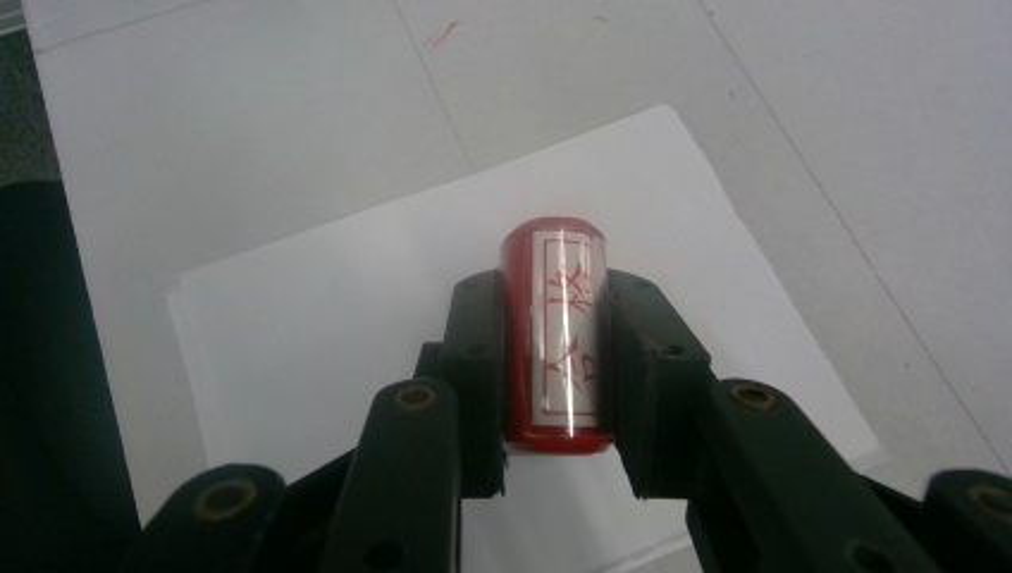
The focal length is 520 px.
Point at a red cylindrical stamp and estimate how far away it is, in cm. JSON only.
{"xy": [552, 249], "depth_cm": 9.6}
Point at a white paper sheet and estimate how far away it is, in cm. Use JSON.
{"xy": [306, 316], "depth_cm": 13.3}
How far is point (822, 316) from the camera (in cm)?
13.9
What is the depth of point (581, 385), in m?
0.089
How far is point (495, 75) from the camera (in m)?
0.158
